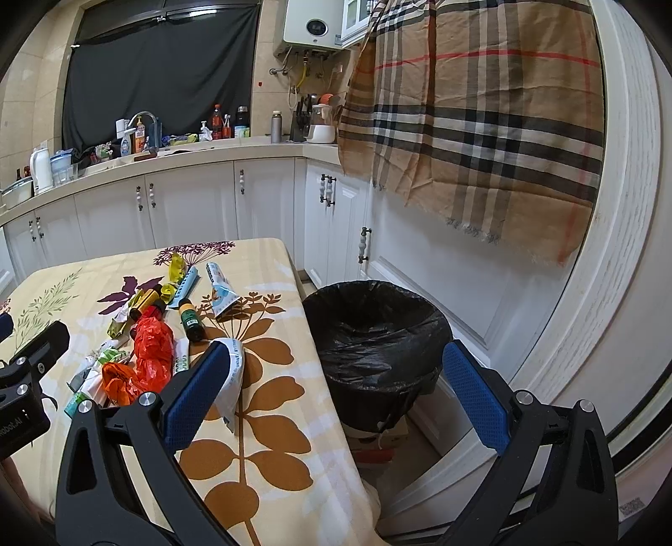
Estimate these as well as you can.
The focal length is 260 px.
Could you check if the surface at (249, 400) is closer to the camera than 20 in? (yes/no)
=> Yes.
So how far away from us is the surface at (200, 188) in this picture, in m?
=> 1.020 m.
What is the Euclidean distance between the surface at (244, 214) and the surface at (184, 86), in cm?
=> 107.3 cm.
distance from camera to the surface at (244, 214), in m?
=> 1.177 m.
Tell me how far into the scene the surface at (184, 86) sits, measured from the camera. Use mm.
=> 1142 mm.
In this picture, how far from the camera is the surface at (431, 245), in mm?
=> 545 mm.
